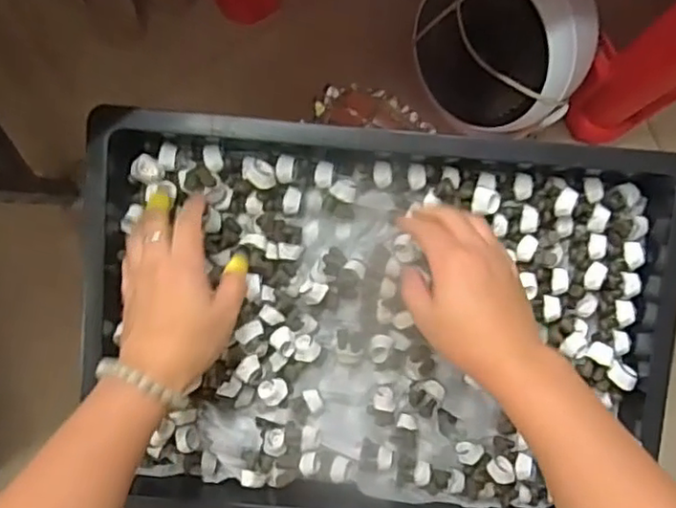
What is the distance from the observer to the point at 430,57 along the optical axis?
0.871m

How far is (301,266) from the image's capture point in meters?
0.523

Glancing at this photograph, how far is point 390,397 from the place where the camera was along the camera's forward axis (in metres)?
0.506

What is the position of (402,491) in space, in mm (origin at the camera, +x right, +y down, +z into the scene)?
(55, 202, 513)

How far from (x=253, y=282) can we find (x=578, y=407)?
0.846 ft

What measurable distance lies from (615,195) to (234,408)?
1.165 ft

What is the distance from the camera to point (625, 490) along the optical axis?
0.304 meters

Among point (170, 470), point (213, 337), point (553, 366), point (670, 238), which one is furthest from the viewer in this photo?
point (170, 470)

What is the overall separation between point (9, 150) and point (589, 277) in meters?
0.866

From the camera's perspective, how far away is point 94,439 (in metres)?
0.350

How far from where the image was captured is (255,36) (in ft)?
3.549

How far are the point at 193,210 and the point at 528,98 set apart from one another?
513 mm

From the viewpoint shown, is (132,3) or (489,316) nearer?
(489,316)

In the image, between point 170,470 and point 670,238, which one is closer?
point 670,238

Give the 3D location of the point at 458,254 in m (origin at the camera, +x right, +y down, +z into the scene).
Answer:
(0.075, 0.002, 0.386)

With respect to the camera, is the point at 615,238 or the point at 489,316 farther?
the point at 615,238

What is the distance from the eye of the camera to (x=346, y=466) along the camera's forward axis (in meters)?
0.515

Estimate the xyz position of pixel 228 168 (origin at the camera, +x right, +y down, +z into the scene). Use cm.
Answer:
(-8.6, -6.5, 51.3)

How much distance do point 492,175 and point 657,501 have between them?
276 mm

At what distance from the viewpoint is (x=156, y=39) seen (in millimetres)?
1080

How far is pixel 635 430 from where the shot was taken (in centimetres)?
47.5

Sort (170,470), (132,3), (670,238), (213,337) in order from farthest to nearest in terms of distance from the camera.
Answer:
(132,3) → (170,470) → (670,238) → (213,337)

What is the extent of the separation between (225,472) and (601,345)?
32.8 cm
